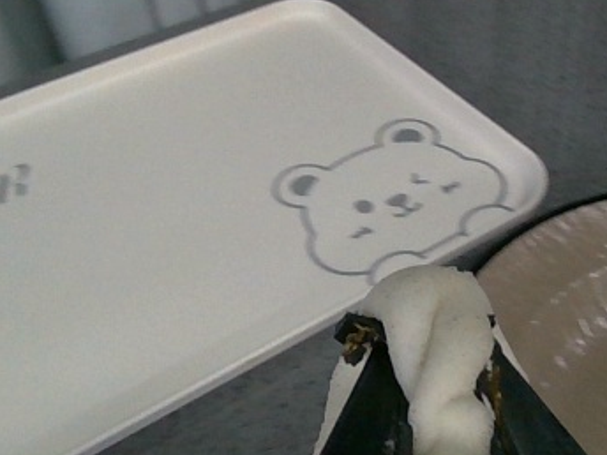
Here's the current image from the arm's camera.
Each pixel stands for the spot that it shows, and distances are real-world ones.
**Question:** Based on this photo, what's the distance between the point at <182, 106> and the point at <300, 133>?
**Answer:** About 0.092 m.

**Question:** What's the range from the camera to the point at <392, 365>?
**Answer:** The depth is 0.085 m.

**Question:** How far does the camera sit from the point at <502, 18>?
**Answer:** Depth: 0.508 m.

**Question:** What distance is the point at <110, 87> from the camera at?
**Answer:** I'd say 0.508 m.

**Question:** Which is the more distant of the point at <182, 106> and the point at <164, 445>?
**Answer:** That would be the point at <182, 106>.

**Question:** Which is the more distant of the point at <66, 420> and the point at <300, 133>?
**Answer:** The point at <300, 133>, it's more distant.

